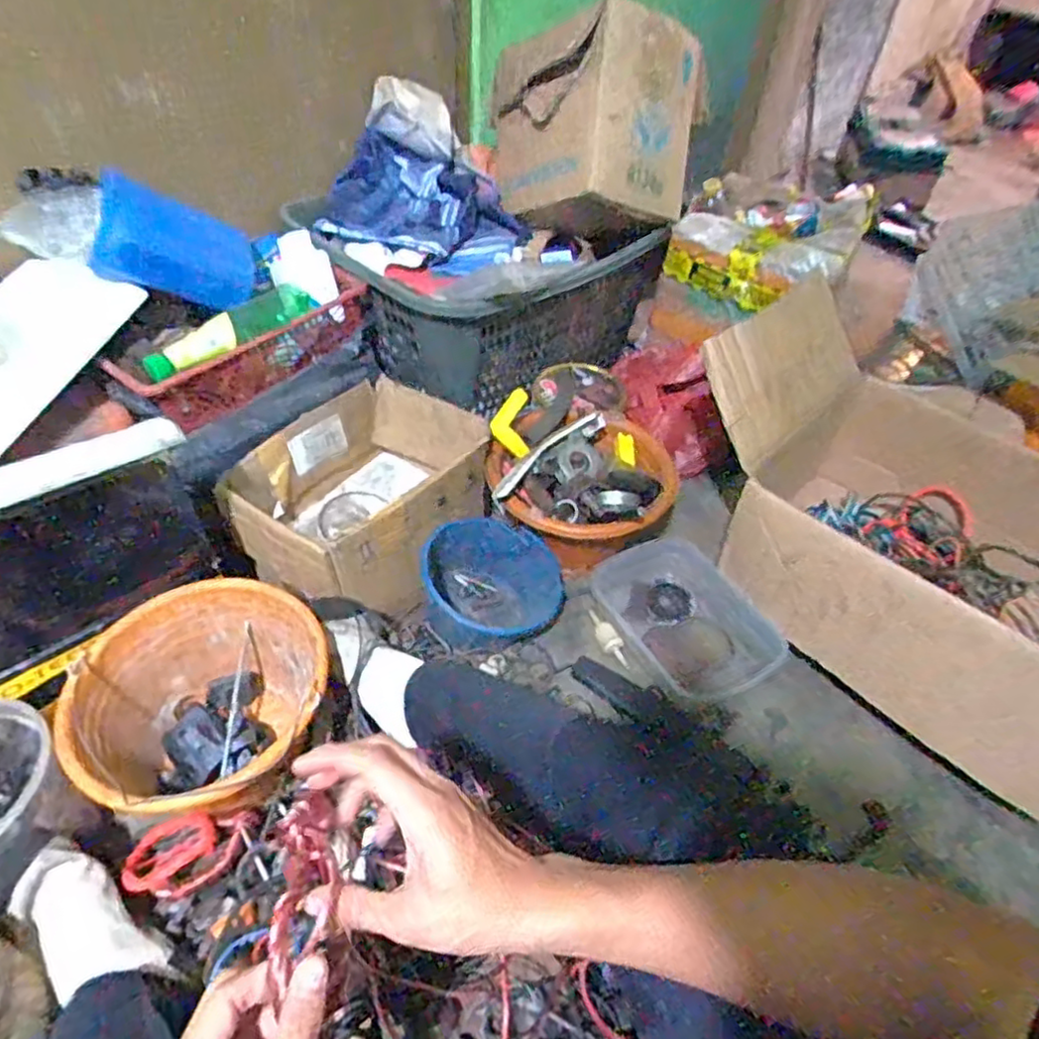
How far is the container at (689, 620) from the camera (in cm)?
92.7
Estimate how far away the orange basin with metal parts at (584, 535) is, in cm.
97.6
